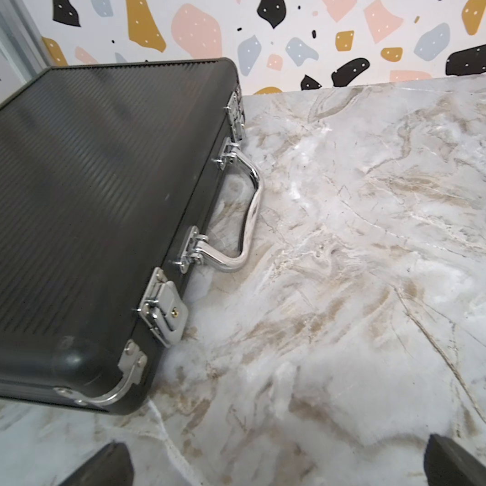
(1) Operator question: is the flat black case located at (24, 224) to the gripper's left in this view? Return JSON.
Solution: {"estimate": true}
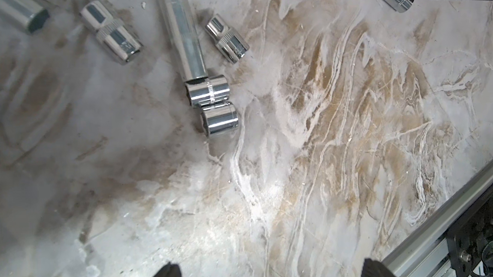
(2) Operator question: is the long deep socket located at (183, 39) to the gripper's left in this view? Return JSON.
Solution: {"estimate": true}
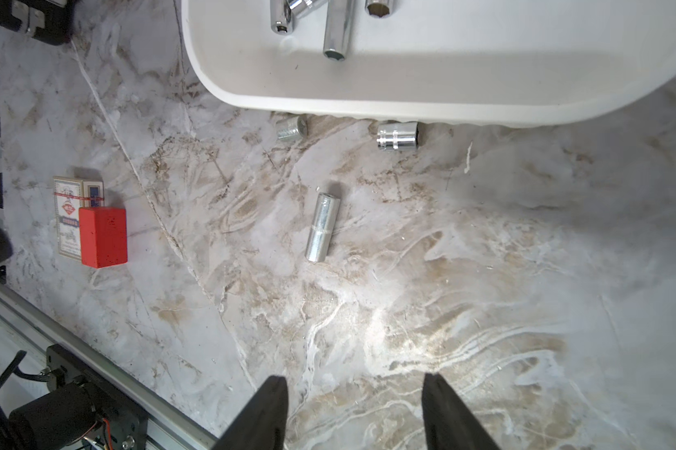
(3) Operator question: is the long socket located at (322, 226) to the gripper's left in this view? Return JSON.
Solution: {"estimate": true}
